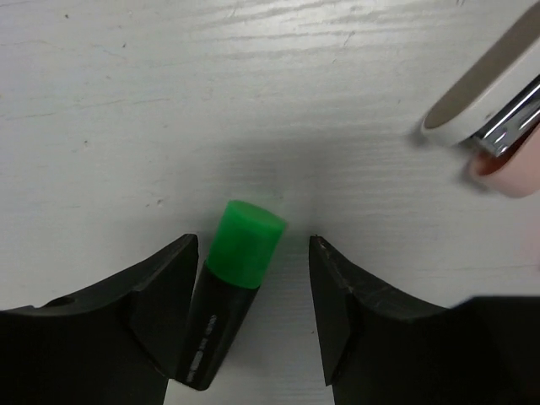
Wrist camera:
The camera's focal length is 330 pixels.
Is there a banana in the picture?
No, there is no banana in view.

What's the distance from the claw tips to the green highlighter at pixel (234, 283)? Write numbers in words.
two centimetres

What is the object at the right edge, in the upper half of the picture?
A pink and white stapler

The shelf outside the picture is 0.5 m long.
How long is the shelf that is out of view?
The shelf is 0.5 m long.

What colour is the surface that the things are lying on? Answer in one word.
White

